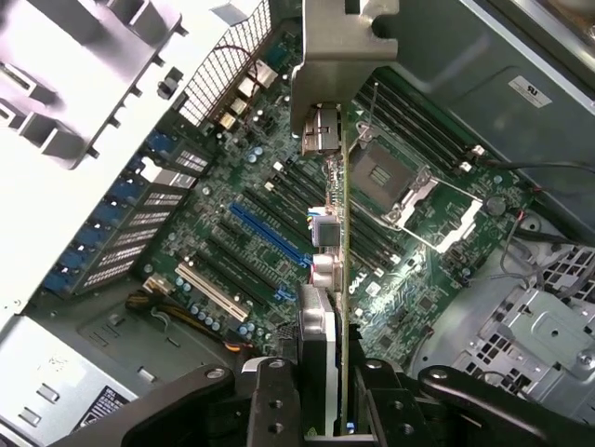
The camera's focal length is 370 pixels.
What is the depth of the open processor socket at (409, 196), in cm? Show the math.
Real size ≈ 7.1 cm
Edges: (394, 227), (425, 166)
Apparent size = √((425 - 394)² + (227 - 166)²) = 68 px
Distance from the camera = focal length × real size / apparent size = 370 × 7.1 / 68 = 38.6 cm
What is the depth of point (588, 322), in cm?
31.0
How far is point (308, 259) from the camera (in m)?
0.373
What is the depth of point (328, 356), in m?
0.120
